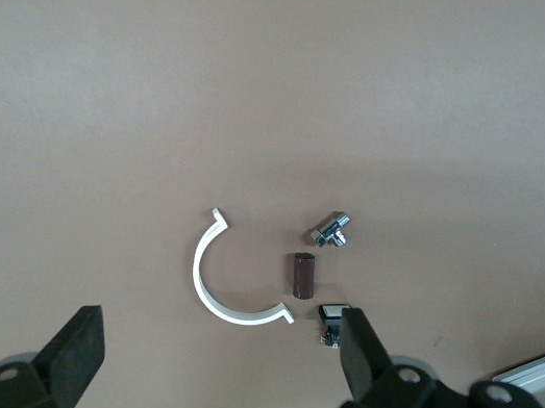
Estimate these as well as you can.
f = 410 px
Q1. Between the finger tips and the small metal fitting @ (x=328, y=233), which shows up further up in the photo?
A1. the small metal fitting @ (x=328, y=233)

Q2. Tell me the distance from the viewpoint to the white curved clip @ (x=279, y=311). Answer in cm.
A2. 58.5 cm

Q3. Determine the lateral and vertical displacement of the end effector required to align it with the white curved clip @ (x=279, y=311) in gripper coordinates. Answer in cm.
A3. 5.7 cm right and 16.8 cm down

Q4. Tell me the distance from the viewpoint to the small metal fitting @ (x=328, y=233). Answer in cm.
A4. 57.2 cm

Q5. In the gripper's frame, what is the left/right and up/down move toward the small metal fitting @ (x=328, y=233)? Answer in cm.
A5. 12.5 cm right and 5.2 cm down

